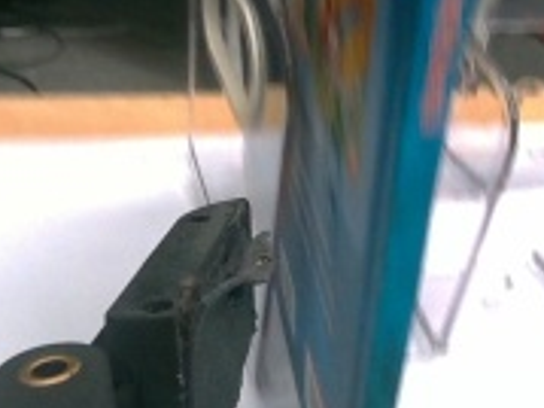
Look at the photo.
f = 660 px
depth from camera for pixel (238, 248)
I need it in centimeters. 9.6 cm
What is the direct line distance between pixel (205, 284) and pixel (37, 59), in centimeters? 181.6 cm
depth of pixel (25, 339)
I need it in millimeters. 266 mm
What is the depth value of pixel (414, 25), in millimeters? 84 mm
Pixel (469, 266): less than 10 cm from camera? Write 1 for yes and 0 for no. 0
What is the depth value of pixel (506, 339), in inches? 11.1 in
